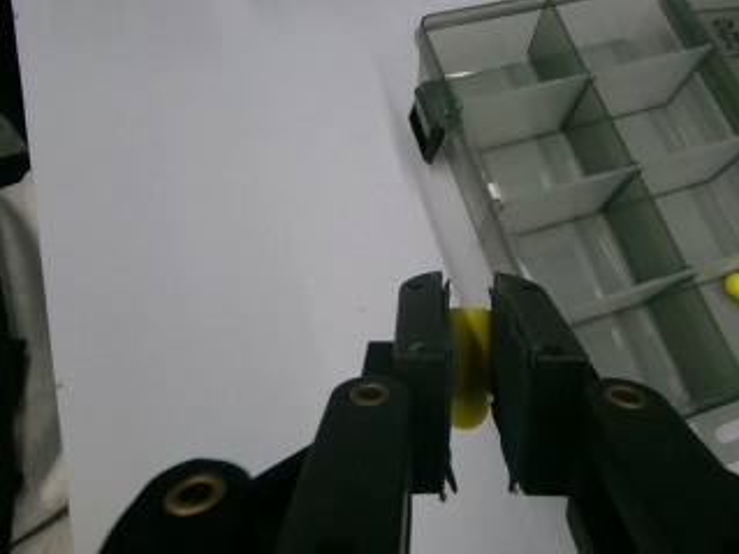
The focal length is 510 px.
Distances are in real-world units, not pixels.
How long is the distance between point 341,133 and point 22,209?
0.717 feet

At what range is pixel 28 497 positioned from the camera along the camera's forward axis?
0.273 meters

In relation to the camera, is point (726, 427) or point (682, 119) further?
point (682, 119)

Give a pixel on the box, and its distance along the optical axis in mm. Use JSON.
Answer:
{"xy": [573, 126], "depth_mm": 237}

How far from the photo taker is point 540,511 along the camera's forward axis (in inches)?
7.76

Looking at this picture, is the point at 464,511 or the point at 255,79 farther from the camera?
the point at 255,79

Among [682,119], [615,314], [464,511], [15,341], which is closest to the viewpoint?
[464,511]

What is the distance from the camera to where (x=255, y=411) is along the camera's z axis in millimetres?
215

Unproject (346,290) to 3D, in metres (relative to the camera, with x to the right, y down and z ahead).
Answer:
(-0.010, 0.006, 0.230)

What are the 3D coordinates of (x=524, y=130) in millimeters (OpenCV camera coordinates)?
(76, -71, 239)

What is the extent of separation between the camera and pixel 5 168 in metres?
0.442

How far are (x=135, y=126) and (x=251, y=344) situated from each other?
129 millimetres

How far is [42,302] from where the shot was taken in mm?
317

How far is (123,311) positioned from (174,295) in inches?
0.88

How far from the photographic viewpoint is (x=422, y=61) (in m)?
0.229

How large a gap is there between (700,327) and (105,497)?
24.3 centimetres

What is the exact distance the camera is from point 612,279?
0.736ft

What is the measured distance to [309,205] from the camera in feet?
0.801
